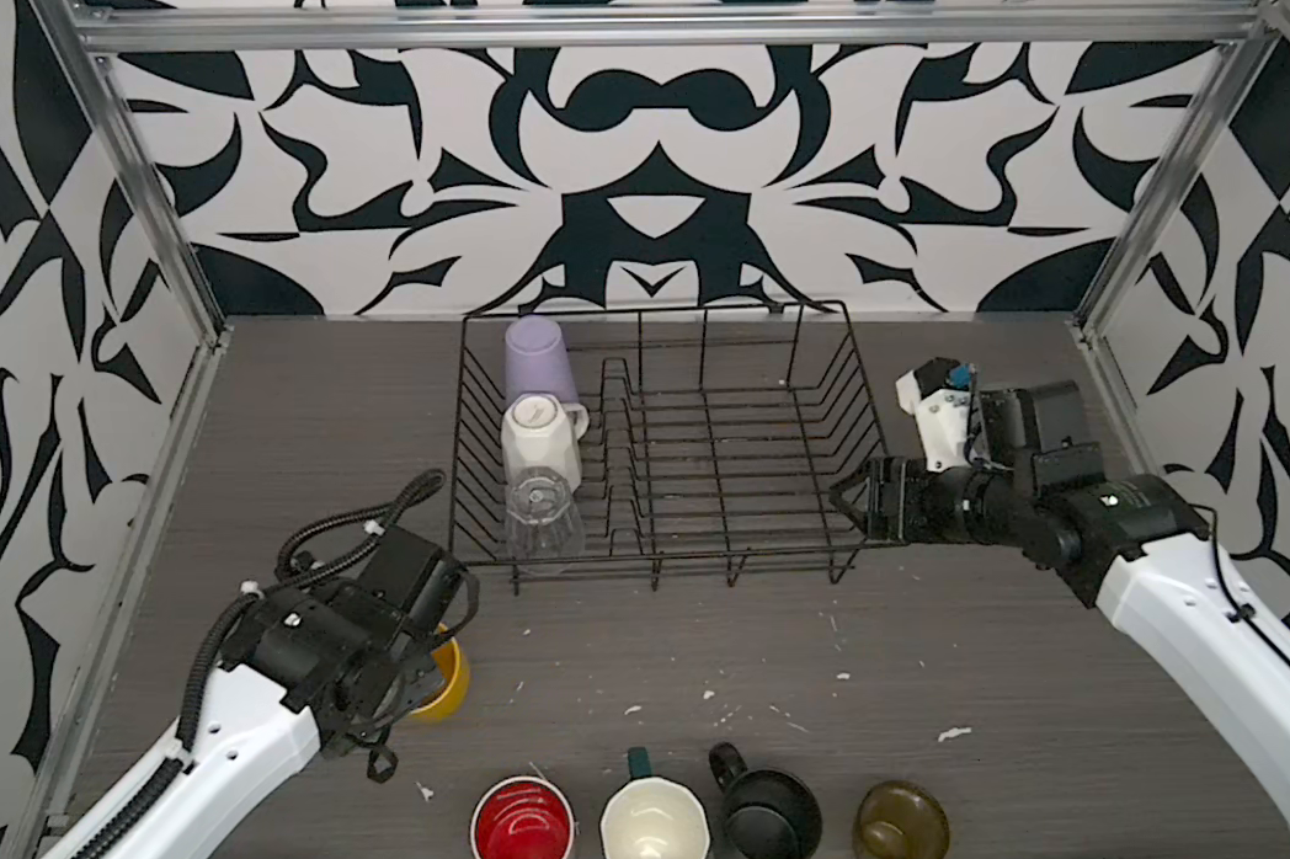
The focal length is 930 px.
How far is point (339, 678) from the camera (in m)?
0.526
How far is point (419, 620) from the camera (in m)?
0.620
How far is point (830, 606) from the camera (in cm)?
97.7
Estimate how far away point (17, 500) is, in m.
0.897
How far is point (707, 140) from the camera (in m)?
1.080
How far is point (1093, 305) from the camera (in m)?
1.244
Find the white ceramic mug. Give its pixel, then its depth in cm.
(536, 428), 95.1 cm
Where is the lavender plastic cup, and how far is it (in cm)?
(537, 348), 99.6 cm
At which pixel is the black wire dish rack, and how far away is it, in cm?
(719, 441), 108.0 cm
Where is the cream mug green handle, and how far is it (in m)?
(656, 835), 0.810 m
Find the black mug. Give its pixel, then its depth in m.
(772, 819), 0.830 m
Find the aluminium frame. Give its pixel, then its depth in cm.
(1246, 25), 94.6 cm
